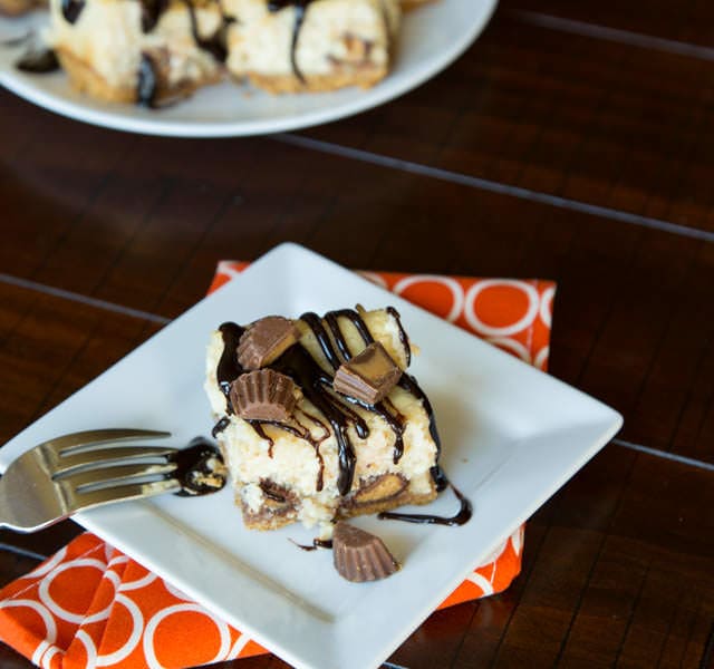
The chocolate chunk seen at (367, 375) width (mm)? Approximately 21 mm
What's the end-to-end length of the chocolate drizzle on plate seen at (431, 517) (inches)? Approximately 1.1 in
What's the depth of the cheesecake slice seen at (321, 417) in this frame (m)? Approximately 0.556 m
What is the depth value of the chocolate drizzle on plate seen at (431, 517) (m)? Approximately 0.570 m
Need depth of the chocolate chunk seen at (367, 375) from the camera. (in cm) Approximately 55.1 cm
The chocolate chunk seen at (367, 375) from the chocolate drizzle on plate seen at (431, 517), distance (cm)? Approximately 5.5 cm
